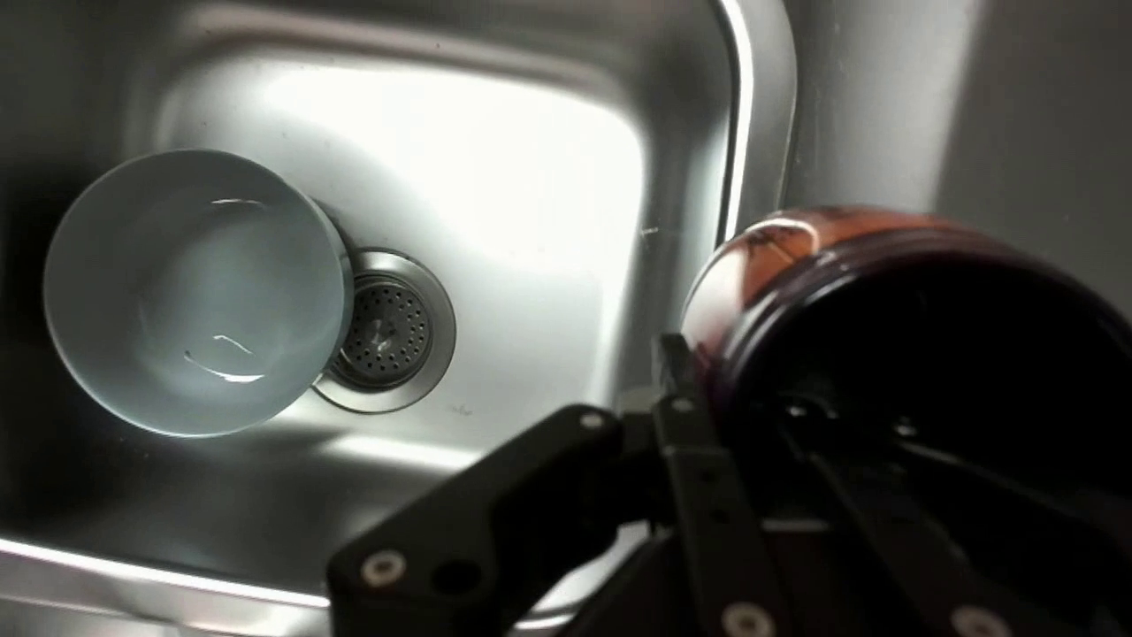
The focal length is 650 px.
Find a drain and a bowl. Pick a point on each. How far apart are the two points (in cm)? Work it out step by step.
Drain: pixel (391, 361), depth ~ 47.8 cm
Bowl: pixel (198, 280), depth ~ 47.0 cm
Gap across the image ~ 14.9 cm
Depth gap = 47.8 - 47.0 = 0.8 cm
Total distance = sqrt(gap across the image**2 + depth gap**2) = sqrt(14.9**2 + 0.8**2) = 14.9 cm
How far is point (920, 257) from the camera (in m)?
0.135
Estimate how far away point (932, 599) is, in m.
0.073
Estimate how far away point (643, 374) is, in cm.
46.4
